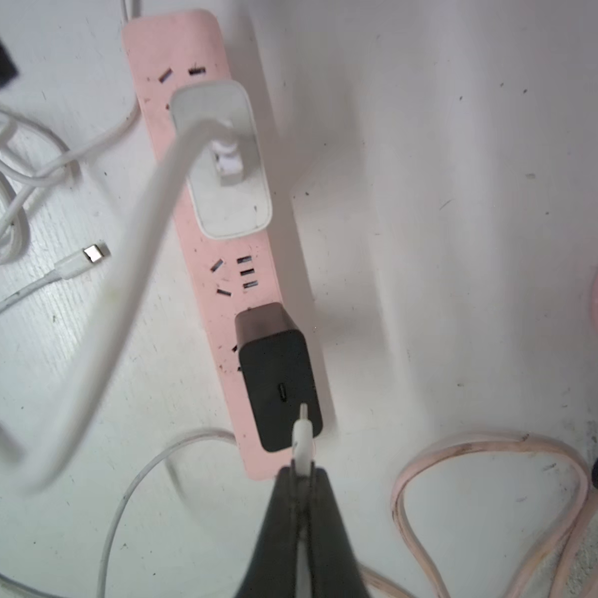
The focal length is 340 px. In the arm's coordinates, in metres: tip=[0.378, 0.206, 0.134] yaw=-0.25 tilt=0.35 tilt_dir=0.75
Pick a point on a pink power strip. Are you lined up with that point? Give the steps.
Pink power strip: pixel (174, 44)
Where the gripper would land: (280, 408)
Error right in the picture ≈ -0.042 m
Error up in the picture ≈ 0.145 m
Picture right, in the arm's axes = (cos(yaw), sin(yaw)) = (cos(-0.25), sin(-0.25)) = (0.969, -0.247)
Picture up, in the arm's axes = (-sin(yaw), cos(yaw)) = (0.247, 0.969)
Move = error right × picture right + error up × picture up = -0.042 × (0.969, -0.247) + 0.145 × (0.247, 0.969) = (-0.005, 0.151) m
Target = tip + move = (0.378, 0.206) + (-0.005, 0.151) = (0.373, 0.357) m
Length of the move = √((-0.005)² + 0.151²) = 0.151 m
Lined up (within 0.02 m)? 0.151 ≥ 0.02, so no
